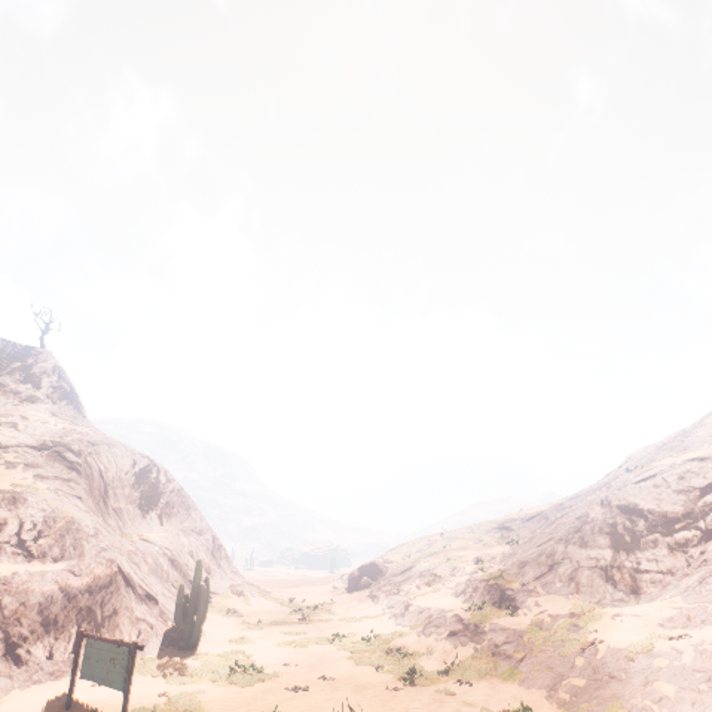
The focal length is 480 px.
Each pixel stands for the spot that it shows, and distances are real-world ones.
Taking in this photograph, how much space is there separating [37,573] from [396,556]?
36628 mm

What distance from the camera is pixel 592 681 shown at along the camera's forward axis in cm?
1429

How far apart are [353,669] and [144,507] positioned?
1008 inches

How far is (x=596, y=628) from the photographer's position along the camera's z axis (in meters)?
17.6

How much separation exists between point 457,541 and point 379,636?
23453 mm

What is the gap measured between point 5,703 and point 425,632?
17879mm

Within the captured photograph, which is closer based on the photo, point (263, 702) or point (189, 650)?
point (263, 702)

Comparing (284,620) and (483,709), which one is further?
(284,620)

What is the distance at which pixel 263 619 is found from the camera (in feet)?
102

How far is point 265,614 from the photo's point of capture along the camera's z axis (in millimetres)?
32815

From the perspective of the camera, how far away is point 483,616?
73.5 feet

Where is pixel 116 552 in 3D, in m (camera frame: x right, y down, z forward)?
(-11.53, 9.63, 22.74)

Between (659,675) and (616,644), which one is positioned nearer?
(659,675)

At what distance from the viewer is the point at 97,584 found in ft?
66.6

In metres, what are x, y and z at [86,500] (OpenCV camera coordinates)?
(-15.78, 8.68, 28.07)

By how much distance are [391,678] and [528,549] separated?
1542 cm

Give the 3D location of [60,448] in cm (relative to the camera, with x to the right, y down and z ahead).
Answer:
(-1927, 625, 3158)

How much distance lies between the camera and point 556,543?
2725cm

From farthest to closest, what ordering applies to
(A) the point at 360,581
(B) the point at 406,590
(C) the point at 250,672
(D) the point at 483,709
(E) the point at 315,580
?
(E) the point at 315,580 → (A) the point at 360,581 → (B) the point at 406,590 → (C) the point at 250,672 → (D) the point at 483,709

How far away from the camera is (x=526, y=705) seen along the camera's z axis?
13.4 m

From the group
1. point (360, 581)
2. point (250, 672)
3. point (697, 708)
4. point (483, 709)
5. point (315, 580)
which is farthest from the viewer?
point (315, 580)

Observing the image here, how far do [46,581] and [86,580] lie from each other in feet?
5.63

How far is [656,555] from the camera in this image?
22.1 metres
